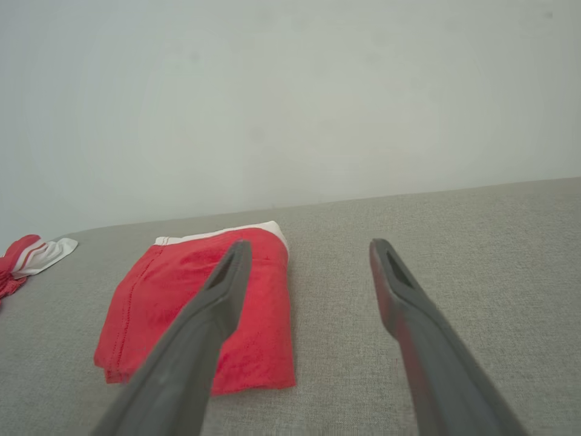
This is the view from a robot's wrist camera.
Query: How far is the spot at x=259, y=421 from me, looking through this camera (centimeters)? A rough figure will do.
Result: Around 20 cm.
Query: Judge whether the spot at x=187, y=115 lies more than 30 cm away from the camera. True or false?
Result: true
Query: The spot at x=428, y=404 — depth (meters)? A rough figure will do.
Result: Depth: 0.06 m.
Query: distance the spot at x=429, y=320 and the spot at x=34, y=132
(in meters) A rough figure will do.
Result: 0.94 m
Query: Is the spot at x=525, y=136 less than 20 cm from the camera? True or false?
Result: false
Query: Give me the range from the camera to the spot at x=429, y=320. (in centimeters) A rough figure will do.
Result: About 7 cm.
